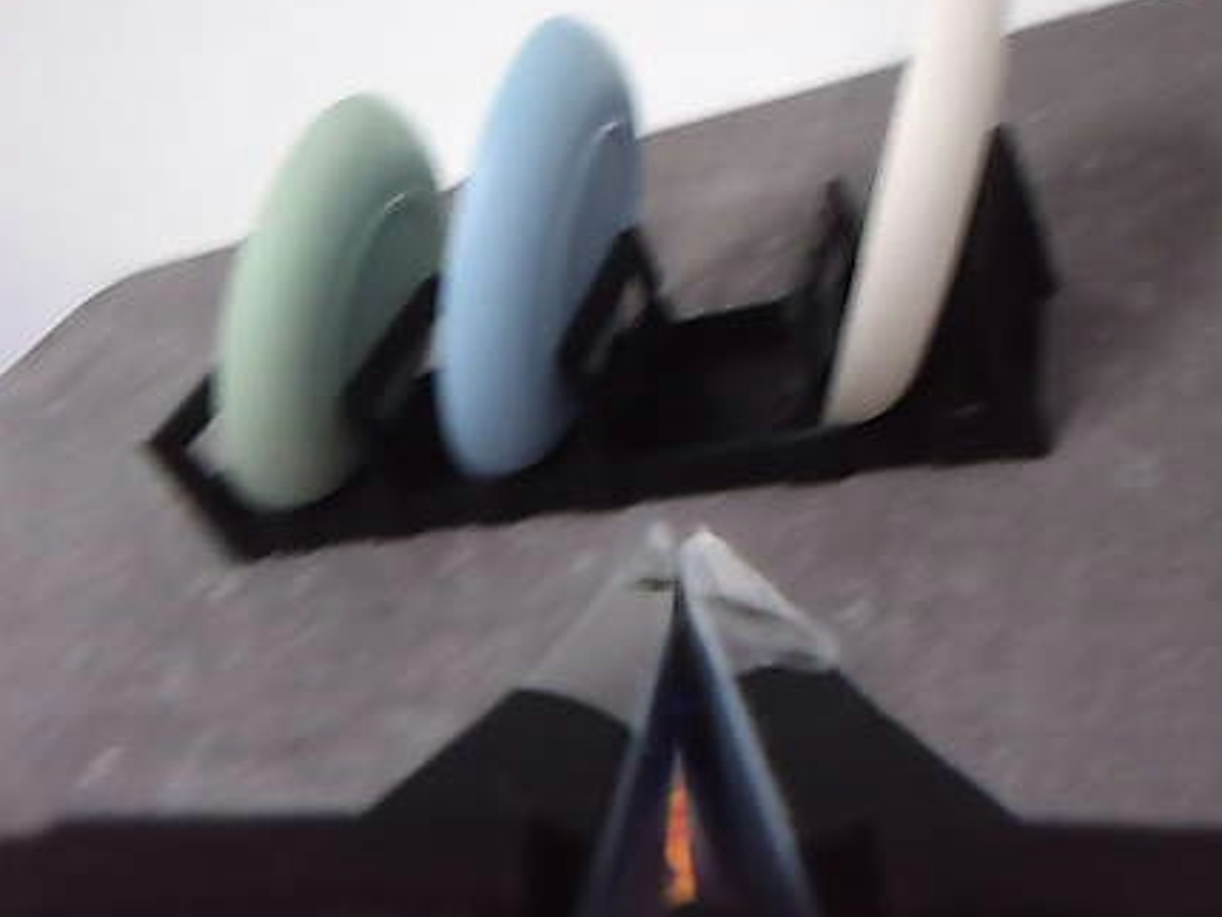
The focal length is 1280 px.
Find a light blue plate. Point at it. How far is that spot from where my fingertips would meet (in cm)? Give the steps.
Where the fingertips would meet: pixel (679, 571), depth ~ 13.4 cm
Light blue plate: pixel (548, 200), depth ~ 46.3 cm
Ahead = object depth - fingertip depth = 46.3 - 13.4 = 32.9 cm
Right of the fingertips ~ -4.8 cm
Down from the fingertips ~ -7.0 cm
Straight-line distance = sqrt(ahead**2 + right**2 + down**2) = sqrt(32.9**2 + (-4.8)**2 + (-7.0)**2) = 34.0 cm
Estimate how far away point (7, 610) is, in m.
0.687
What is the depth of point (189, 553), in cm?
66.1
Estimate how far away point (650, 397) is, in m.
0.587
